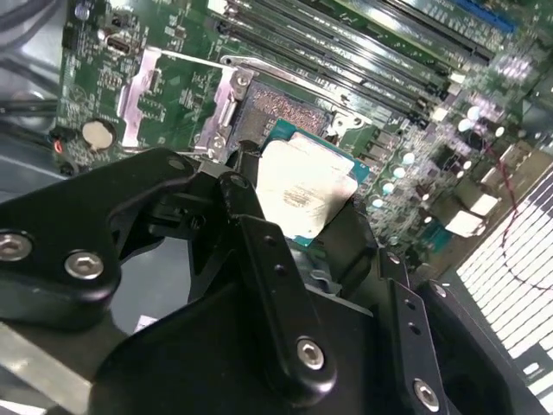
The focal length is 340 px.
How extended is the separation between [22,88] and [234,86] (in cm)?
15.3

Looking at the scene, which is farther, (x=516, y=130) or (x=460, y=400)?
(x=516, y=130)

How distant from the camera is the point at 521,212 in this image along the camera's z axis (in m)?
0.224

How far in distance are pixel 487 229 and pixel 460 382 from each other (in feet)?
0.619

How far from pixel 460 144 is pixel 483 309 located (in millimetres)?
114

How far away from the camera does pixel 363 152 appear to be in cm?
24.6

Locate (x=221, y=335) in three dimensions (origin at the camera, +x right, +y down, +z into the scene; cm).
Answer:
(-1.0, 2.5, 6.5)

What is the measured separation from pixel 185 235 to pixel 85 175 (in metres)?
0.035

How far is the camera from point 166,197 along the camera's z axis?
0.097 meters

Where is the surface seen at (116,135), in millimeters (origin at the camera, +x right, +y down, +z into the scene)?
(-111, -49, 239)

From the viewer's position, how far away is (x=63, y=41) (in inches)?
7.97

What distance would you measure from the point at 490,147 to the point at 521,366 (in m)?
0.143

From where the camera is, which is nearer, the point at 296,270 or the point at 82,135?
the point at 296,270

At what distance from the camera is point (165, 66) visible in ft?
0.705

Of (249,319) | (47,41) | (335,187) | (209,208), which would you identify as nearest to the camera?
(249,319)

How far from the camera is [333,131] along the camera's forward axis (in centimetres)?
23.6

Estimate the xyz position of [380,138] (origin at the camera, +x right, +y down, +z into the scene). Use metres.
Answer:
(0.072, -0.046, 0.235)

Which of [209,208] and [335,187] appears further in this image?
[335,187]

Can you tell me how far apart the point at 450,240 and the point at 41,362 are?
0.922ft

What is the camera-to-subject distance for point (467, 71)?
21.6 centimetres

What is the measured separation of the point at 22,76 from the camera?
23.2cm

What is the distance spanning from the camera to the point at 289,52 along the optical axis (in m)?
0.209

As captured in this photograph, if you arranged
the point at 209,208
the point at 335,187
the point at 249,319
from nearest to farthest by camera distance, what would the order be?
the point at 249,319, the point at 209,208, the point at 335,187
